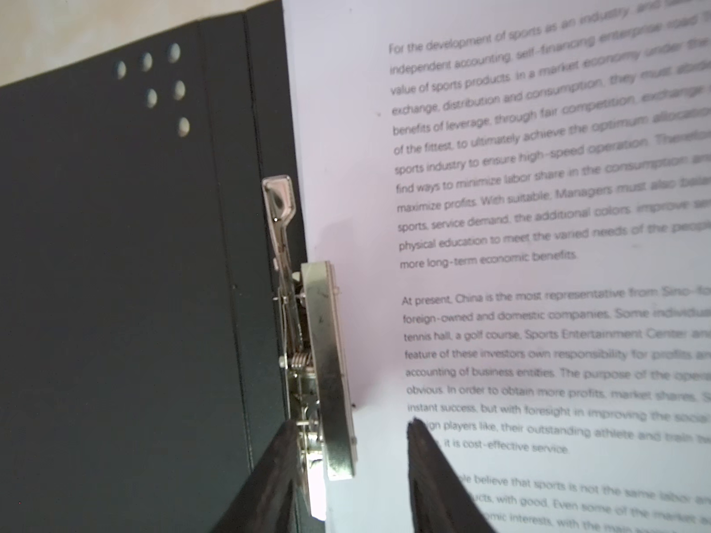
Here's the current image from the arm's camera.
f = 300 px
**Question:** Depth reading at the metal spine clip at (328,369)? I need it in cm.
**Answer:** 10.1 cm

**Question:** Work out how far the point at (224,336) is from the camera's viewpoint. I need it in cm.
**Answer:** 13.2 cm

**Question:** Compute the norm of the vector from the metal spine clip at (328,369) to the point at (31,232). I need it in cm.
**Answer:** 17.2 cm

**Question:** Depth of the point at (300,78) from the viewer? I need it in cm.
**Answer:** 12.1 cm

